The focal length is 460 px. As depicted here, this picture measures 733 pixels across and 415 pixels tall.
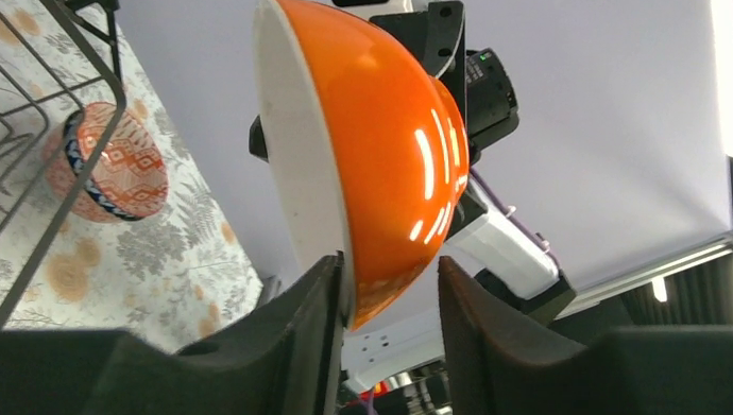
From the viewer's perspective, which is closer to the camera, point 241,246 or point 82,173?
point 82,173

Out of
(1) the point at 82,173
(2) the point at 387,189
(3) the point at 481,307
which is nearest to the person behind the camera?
(3) the point at 481,307

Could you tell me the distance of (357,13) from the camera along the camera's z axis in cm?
30.7

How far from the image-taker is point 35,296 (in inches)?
15.42

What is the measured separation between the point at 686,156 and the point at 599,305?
1.159 feet

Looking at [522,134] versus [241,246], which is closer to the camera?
[522,134]

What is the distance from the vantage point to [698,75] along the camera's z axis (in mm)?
799

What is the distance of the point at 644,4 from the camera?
750 millimetres

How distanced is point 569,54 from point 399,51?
76.5 centimetres

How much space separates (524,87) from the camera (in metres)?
0.794

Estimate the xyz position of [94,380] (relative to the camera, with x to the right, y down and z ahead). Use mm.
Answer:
(-19, 12, 34)

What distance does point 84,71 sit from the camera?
576mm

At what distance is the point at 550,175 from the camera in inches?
33.77

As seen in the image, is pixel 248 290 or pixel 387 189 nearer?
pixel 387 189

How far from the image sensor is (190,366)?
0.150ft

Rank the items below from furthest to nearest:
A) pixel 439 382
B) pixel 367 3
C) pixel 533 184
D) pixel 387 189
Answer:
pixel 439 382 > pixel 533 184 > pixel 367 3 > pixel 387 189

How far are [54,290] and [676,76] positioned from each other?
0.978 m

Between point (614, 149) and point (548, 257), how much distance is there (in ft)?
1.445

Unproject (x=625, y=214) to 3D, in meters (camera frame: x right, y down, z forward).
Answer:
(0.528, 0.015, 0.896)

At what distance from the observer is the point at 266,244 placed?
917 millimetres

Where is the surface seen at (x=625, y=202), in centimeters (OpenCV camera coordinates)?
(52.2, -1.0, 88.5)

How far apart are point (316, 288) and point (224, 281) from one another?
2.140ft

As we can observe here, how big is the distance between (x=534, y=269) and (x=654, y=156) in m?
0.538
